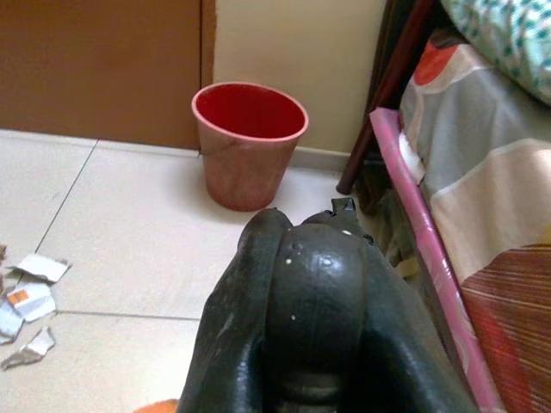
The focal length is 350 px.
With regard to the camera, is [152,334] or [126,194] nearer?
[152,334]

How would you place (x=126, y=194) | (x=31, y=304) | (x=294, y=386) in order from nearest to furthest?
(x=294, y=386), (x=31, y=304), (x=126, y=194)

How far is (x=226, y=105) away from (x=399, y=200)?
56.1cm

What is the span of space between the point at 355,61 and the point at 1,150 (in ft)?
3.62

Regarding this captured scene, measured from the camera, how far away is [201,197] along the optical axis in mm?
1072

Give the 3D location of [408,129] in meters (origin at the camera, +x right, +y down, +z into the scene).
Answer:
(0.297, -0.161, 0.795)

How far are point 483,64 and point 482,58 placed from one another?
0.68 inches

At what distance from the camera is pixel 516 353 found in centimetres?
44.5

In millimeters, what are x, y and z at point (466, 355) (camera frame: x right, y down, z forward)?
(269, 221, 499)

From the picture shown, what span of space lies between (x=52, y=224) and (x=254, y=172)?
553 millimetres

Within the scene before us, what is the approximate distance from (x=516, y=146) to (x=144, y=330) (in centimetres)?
79.5

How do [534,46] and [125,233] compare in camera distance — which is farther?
[125,233]

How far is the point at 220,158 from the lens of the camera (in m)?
0.91

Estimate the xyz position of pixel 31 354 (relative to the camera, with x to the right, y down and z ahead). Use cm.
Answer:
(-50.7, 31.8, 71.9)

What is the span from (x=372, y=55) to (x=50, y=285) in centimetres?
99.5

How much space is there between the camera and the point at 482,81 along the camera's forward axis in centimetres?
59.7

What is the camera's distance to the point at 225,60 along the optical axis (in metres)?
0.97

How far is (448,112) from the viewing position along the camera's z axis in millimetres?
657

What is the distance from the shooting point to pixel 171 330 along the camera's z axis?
2.604 ft

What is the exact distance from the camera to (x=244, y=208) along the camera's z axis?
105.0 cm

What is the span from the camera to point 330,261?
0.06 metres

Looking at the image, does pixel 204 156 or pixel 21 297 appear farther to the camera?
pixel 204 156

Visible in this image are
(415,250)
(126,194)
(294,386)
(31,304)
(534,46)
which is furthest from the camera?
(126,194)
